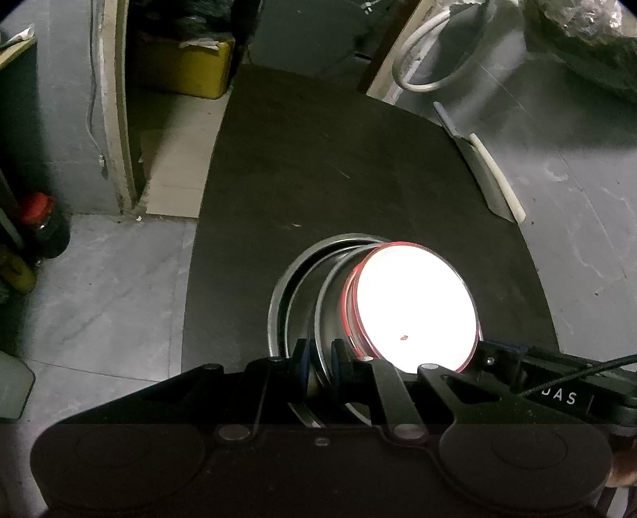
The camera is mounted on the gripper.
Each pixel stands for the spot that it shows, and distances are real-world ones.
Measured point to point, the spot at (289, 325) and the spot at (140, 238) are 101 cm apart.
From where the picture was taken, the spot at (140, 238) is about 94 cm away.
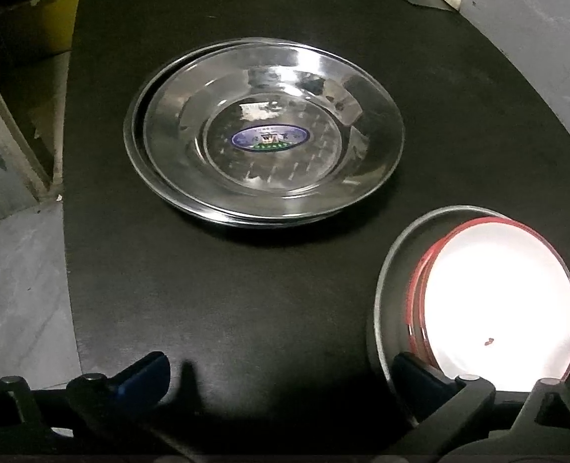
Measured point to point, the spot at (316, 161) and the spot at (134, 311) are 14 cm apart.
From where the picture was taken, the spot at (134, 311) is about 18 cm away.
